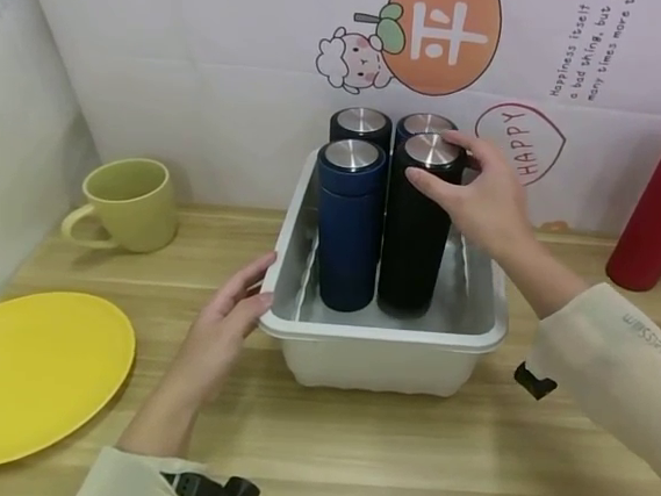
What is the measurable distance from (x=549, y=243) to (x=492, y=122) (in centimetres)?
21.8

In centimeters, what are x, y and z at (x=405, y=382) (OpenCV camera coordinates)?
(7.5, 14.6, 55.7)

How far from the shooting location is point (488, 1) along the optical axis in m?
0.515

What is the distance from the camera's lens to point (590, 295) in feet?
1.209

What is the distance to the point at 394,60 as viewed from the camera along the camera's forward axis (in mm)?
583

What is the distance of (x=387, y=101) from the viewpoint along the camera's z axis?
62.7cm

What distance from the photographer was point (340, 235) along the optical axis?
1.869 feet

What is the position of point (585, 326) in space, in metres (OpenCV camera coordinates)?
(0.170, 0.059, 0.358)

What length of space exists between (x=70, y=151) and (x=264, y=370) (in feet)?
1.299

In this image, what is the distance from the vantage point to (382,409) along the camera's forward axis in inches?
22.33

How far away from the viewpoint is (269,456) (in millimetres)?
533

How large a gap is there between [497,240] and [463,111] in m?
0.277

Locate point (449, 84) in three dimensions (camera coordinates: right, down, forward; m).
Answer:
(0.133, -0.206, 0.597)

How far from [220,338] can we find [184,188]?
1.334 ft

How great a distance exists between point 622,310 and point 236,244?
1.668 ft

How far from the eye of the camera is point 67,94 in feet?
2.249

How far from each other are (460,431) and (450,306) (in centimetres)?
15.7

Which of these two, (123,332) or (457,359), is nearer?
(457,359)

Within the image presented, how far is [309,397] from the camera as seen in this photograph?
579 millimetres
